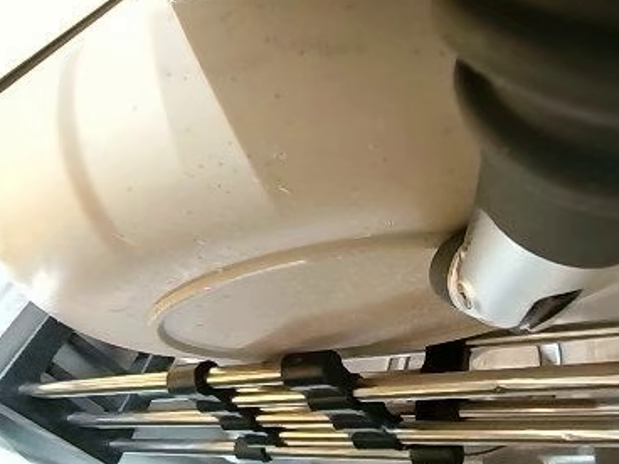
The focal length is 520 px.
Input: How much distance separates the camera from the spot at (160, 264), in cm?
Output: about 11.4 cm
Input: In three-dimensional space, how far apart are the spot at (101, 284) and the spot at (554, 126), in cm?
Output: about 10.0 cm
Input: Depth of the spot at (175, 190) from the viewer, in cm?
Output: about 10.1 cm
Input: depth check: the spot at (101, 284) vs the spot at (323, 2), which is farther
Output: the spot at (101, 284)
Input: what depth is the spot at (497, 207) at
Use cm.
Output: about 7.7 cm
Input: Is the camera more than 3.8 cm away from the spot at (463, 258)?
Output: yep
